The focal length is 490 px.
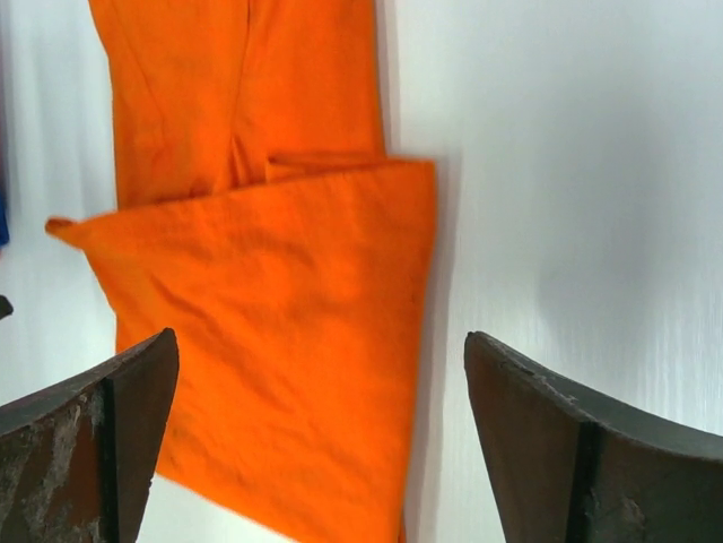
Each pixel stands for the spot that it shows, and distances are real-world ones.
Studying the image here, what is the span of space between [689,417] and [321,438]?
0.147m

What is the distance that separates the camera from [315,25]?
0.725ft

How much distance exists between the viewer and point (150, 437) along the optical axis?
0.397ft

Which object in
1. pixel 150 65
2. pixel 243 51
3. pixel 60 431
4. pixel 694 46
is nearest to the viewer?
pixel 60 431

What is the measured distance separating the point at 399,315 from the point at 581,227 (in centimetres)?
7.7

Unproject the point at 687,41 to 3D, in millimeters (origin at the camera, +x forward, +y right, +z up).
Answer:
(157, 101, 72)

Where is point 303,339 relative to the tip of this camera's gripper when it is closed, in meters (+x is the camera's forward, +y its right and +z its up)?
(0.085, -0.016, -0.011)

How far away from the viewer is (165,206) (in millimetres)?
261

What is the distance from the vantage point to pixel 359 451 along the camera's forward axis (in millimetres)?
218

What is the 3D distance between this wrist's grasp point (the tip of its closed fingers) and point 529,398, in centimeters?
6.5

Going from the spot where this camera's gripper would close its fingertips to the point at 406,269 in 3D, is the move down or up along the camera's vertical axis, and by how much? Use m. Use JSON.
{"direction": "up", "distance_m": 0.022}

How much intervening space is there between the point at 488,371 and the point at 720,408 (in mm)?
86

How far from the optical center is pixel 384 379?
209 mm

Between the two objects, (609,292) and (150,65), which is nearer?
(609,292)

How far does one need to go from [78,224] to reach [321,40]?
0.175 meters

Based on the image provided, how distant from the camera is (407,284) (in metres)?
0.206

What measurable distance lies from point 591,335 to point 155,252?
8.66 inches

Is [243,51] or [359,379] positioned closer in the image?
[359,379]

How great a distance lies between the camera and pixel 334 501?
0.754 feet

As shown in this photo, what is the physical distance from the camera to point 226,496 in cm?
26.9

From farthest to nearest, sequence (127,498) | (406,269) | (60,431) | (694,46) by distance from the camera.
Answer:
(406,269) > (694,46) > (127,498) > (60,431)

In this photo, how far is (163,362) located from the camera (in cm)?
13.1

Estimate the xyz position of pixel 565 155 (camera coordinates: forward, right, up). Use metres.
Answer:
(0.178, 0.072, 0.041)

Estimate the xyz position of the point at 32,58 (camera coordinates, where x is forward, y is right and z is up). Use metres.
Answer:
(0.386, -0.272, 0.176)

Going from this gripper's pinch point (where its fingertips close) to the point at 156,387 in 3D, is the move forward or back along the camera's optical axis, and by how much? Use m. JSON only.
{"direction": "back", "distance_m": 0.023}

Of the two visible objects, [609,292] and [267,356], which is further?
[267,356]

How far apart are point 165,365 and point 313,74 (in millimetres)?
152
